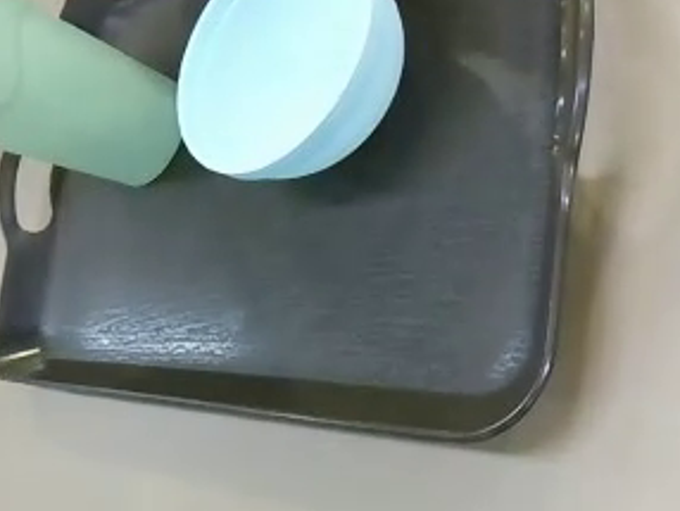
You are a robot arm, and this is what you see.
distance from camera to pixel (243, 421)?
About 15.6 in.

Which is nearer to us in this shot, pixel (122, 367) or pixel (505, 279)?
Pixel (505, 279).

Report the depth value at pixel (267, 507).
About 14.6 in.

